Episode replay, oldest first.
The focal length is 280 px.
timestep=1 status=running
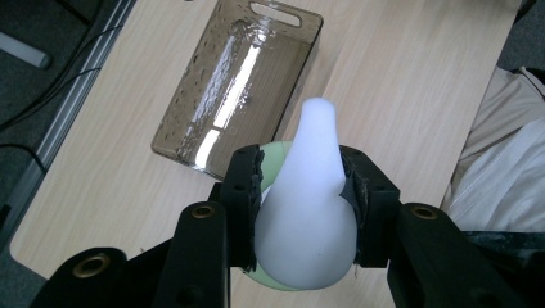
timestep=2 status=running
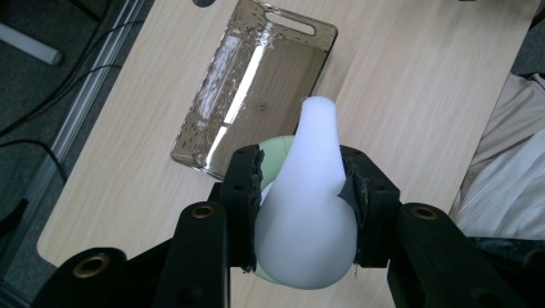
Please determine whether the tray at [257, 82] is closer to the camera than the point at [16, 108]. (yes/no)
yes
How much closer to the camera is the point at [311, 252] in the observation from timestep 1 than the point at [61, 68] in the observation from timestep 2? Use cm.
114.7
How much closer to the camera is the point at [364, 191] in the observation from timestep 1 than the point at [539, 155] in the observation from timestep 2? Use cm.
33.3
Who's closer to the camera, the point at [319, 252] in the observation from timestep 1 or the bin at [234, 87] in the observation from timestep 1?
point at [319, 252] in the observation from timestep 1
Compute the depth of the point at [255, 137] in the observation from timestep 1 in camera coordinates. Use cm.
44.5
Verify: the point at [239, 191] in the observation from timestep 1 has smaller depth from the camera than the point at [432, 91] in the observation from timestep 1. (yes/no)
yes
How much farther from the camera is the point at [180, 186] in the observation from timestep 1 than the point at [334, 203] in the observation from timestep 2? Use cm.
36.4
